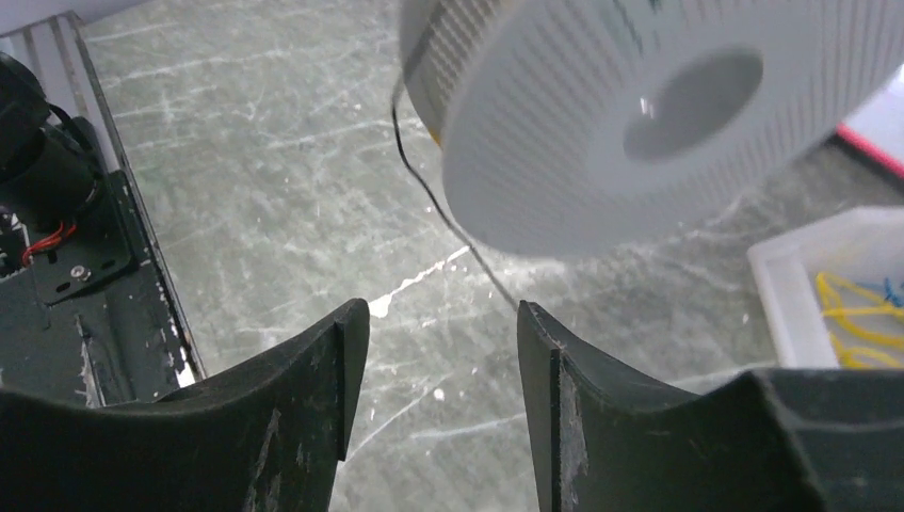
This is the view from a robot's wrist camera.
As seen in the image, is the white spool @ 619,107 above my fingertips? Yes.
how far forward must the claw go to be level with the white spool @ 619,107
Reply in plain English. The axial distance from the jaws to the white spool @ 619,107 is 0.054 metres.
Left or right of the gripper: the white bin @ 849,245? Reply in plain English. Relative to my fingers, the white bin is on my right.
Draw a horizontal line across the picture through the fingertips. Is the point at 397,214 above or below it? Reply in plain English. In the picture, the point at 397,214 is above the fingertips.
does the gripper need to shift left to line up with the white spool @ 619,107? no
